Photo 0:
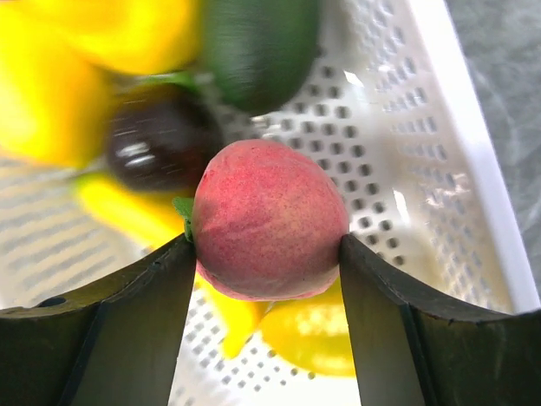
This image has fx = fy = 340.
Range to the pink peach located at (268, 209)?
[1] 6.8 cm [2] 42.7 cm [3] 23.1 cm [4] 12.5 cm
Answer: [4] 12.5 cm
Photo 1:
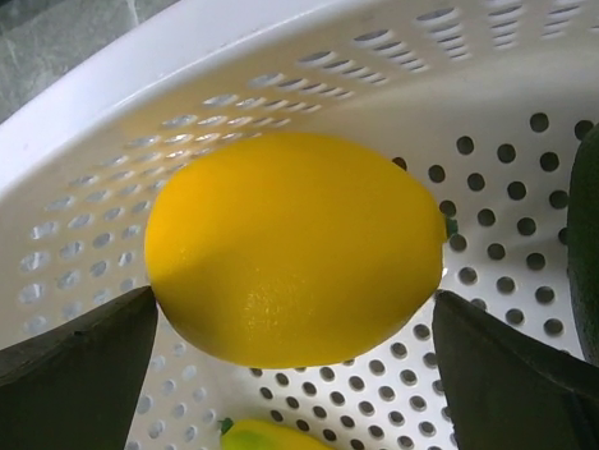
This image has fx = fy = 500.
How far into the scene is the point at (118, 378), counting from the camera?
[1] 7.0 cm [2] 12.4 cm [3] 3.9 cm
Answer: [2] 12.4 cm
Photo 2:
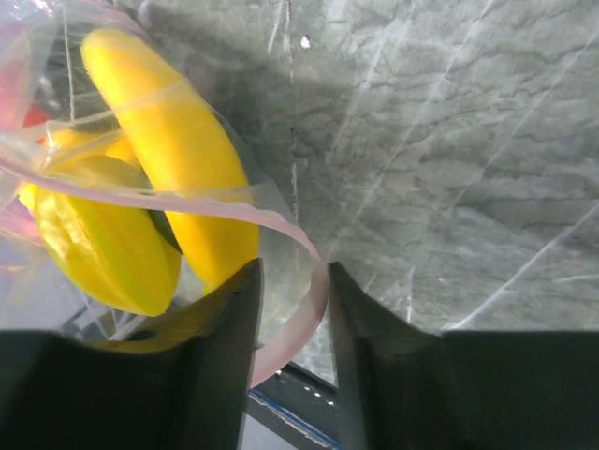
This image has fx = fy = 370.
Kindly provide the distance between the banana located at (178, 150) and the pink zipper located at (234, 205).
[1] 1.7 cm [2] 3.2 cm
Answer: [2] 3.2 cm
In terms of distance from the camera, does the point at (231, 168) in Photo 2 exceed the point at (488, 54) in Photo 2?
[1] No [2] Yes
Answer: [2] Yes
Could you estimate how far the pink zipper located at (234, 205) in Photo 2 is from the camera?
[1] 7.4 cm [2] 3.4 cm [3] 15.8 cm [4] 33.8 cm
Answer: [3] 15.8 cm
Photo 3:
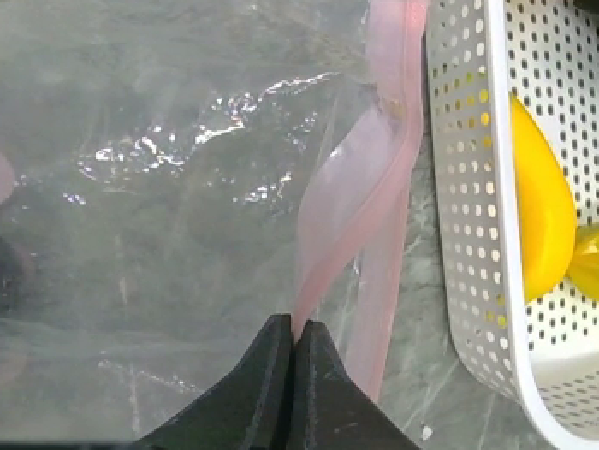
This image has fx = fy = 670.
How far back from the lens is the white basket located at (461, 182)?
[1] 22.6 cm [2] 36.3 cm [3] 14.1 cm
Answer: [2] 36.3 cm
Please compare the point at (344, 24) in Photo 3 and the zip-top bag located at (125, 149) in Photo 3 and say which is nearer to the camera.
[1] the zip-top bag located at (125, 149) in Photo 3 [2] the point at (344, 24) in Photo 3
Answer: [1] the zip-top bag located at (125, 149) in Photo 3
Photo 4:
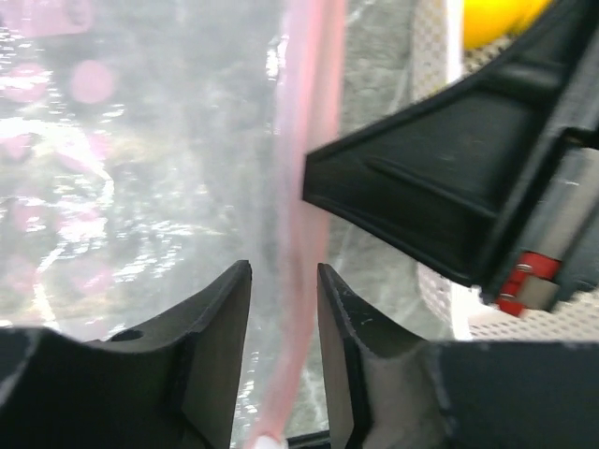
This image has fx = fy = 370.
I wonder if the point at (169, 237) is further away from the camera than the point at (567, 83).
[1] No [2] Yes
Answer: [2] Yes
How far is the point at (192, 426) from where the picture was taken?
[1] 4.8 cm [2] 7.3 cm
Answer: [2] 7.3 cm
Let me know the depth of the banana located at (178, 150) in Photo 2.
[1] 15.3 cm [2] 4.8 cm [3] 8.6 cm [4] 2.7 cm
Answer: [1] 15.3 cm
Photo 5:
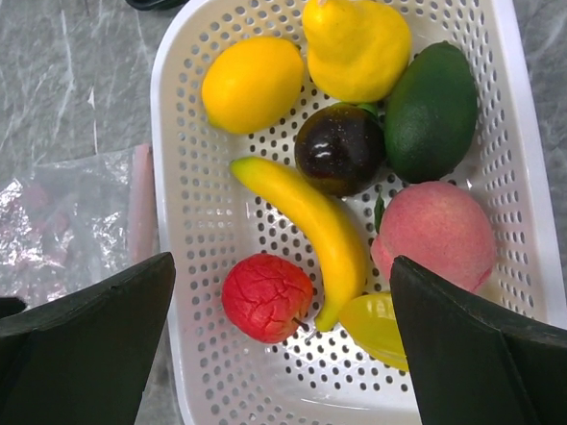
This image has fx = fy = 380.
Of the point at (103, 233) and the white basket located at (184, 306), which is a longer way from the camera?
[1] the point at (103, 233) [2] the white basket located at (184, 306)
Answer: [1] the point at (103, 233)
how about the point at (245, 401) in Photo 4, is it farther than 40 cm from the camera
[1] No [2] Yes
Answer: [1] No
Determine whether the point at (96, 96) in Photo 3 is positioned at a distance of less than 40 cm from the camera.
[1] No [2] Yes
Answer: [2] Yes
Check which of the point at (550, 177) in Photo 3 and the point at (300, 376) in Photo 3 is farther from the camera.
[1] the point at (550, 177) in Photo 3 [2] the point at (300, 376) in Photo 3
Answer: [1] the point at (550, 177) in Photo 3
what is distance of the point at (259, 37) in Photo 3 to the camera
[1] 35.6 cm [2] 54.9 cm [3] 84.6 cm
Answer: [1] 35.6 cm
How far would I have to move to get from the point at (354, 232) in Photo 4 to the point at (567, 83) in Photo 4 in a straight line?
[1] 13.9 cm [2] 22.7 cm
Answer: [2] 22.7 cm
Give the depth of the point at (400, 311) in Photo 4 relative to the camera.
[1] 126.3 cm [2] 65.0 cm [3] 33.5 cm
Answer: [3] 33.5 cm
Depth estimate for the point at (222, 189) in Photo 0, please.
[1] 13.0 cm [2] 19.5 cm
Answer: [1] 13.0 cm
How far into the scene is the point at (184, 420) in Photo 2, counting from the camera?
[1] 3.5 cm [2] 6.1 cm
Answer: [2] 6.1 cm
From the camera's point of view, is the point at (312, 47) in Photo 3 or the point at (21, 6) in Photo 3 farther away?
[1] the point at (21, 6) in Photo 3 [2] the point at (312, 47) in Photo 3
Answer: [2] the point at (312, 47) in Photo 3
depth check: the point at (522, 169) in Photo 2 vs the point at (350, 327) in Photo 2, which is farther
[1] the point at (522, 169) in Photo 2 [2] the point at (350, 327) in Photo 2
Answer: [1] the point at (522, 169) in Photo 2
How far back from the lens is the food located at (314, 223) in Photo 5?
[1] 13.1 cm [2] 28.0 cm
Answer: [2] 28.0 cm
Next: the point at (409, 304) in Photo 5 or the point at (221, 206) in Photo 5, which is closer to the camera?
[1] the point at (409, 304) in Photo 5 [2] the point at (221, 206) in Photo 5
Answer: [1] the point at (409, 304) in Photo 5
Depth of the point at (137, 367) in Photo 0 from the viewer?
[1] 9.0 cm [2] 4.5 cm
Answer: [1] 9.0 cm
